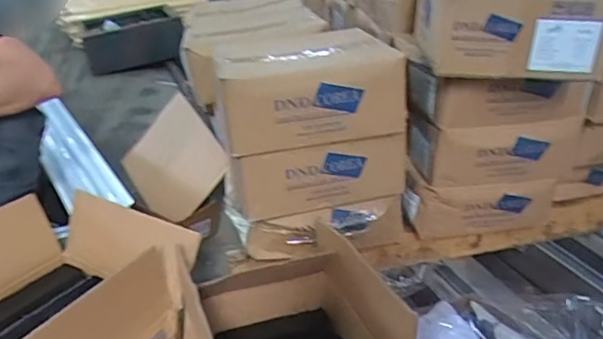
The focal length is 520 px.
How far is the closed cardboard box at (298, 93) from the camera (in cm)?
97.1
